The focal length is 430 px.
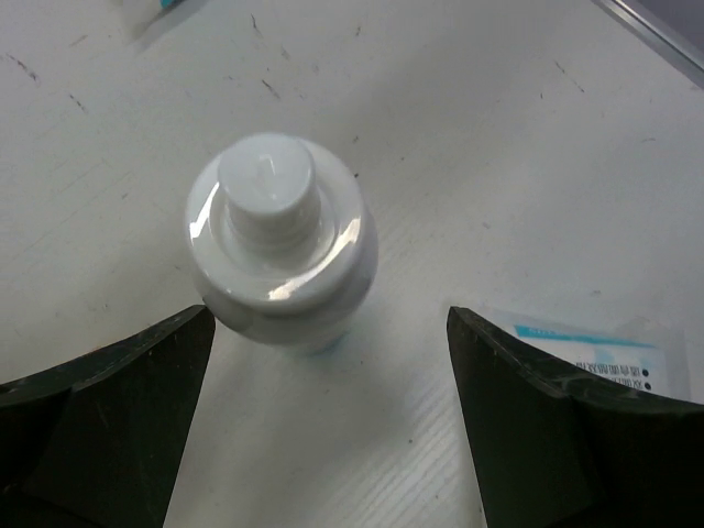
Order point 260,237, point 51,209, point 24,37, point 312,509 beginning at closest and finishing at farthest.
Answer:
1. point 260,237
2. point 312,509
3. point 51,209
4. point 24,37

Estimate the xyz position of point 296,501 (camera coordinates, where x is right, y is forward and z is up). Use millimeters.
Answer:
(-21, 192, -104)

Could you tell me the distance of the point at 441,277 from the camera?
0.719 ft

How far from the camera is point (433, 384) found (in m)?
0.21

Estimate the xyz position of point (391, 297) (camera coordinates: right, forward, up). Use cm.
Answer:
(2.3, 21.5, -1.5)

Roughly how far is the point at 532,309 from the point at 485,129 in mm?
102

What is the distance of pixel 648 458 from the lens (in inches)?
2.05

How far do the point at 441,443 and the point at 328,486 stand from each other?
0.183ft

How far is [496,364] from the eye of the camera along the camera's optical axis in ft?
0.34

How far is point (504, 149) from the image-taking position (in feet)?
0.78

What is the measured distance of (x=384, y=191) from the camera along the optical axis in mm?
228

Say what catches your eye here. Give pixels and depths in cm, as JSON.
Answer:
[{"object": "small white bottle", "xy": [279, 238], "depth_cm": 7.1}]

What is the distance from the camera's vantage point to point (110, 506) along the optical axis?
0.287ft

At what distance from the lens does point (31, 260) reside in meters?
0.21

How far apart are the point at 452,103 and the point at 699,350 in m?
0.18

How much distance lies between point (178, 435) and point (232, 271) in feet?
0.23

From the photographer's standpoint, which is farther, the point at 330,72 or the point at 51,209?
the point at 330,72

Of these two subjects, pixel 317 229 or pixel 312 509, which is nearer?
pixel 317 229
